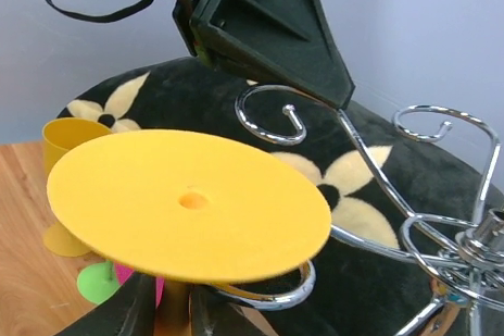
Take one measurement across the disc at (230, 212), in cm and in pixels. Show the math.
Actual size ≈ 7.4 cm
Edge pixels: (48, 185), (329, 228)
Size in the image = √((329 - 48)² + (228 - 185)²) = 284 px
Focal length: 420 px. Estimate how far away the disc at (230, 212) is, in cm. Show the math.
Depth = focal length · actual size / size in the image = 420 · 7.4 / 284 = 10.9 cm
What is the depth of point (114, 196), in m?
0.111
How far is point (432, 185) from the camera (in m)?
0.410
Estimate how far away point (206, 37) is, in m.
0.220
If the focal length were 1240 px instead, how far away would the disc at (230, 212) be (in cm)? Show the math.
Depth = focal length · actual size / size in the image = 1240 · 7.4 / 284 = 32.3 cm
